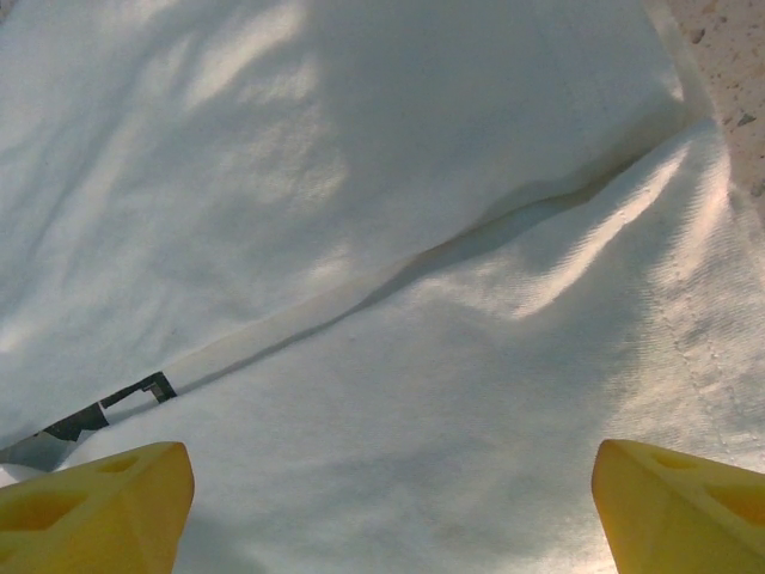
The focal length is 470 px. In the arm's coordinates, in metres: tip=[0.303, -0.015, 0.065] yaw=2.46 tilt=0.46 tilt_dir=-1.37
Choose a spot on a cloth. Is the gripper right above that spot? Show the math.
Cloth: pixel (495, 176)
Spot straight below the gripper: (455, 374)
Offset right in the image ≈ 0.011 m
Offset up in the image ≈ 0.059 m
Image right, in the arm's axes = (cos(yaw), sin(yaw)) = (cos(2.46), sin(2.46)) = (-0.777, 0.630)
Image up, in the arm's axes = (-sin(yaw), cos(yaw)) = (-0.630, -0.777)
Move = offset right * image right + offset up * image up = 0.011 * (-0.777, 0.630) + 0.059 * (-0.630, -0.777) = (-0.046, -0.039) m
New position = tip + move = (0.303, -0.015) + (-0.046, -0.039) = (0.257, -0.054) m
Distance to move = sqrt((-0.046)^2 + (-0.039)^2) = 0.060 m
Lined up (within 0.02 m)? 0.060 >= 0.02, so no
